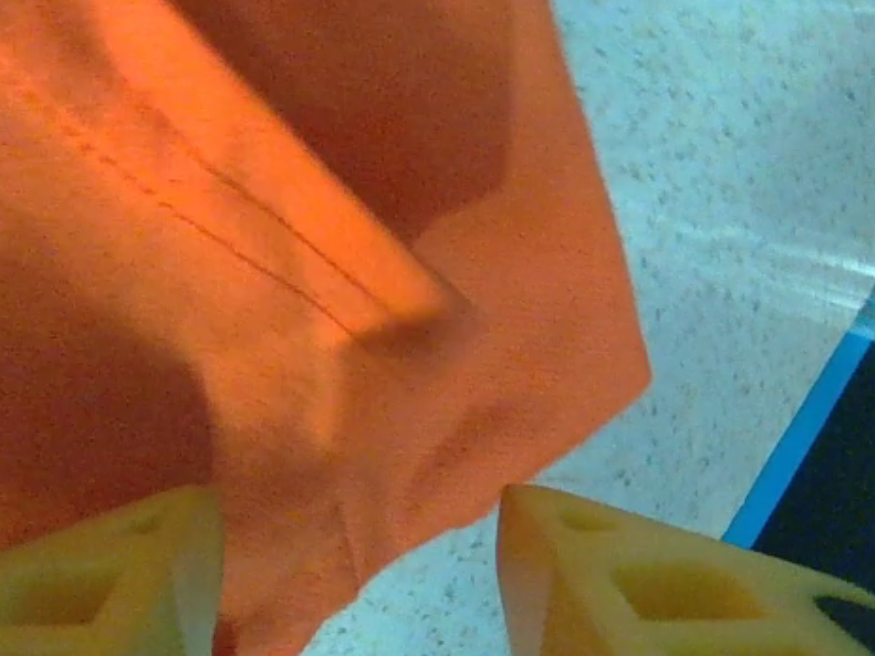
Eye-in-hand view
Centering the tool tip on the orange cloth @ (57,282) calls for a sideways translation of 3.9 centimetres left.
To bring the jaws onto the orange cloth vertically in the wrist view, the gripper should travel 2.6 centimetres up.
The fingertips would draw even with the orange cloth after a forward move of 1.5 centimetres.
